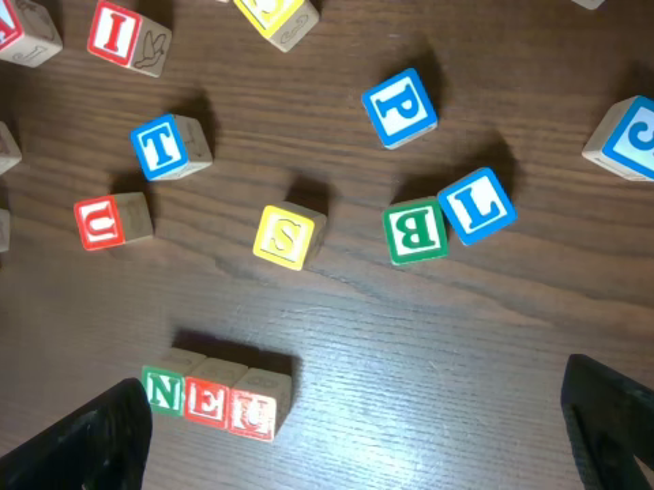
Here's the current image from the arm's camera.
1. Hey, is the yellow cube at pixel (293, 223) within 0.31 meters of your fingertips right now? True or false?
True.
